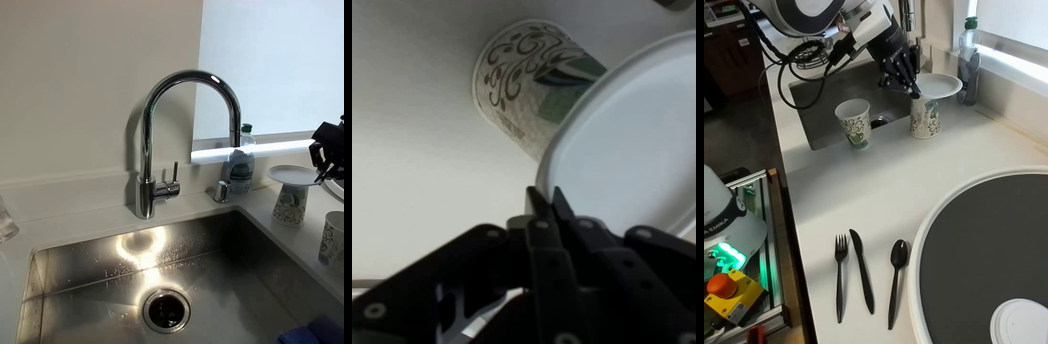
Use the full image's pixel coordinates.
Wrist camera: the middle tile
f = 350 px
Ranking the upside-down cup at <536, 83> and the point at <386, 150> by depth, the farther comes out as the point at <386, 150>.
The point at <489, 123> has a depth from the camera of 29.2 cm.
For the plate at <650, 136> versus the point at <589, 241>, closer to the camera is the point at <589, 241>.
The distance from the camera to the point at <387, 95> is 24.1 cm.
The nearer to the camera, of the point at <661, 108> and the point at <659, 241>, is the point at <659, 241>.
